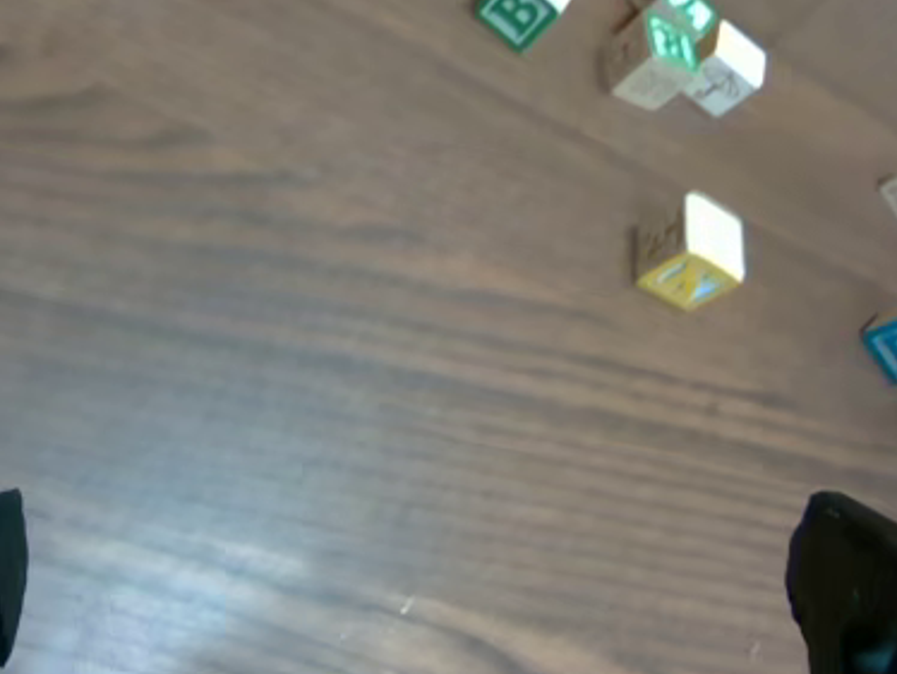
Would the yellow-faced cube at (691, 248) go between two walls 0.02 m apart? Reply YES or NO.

NO.

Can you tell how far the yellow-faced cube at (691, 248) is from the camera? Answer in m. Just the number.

0.302

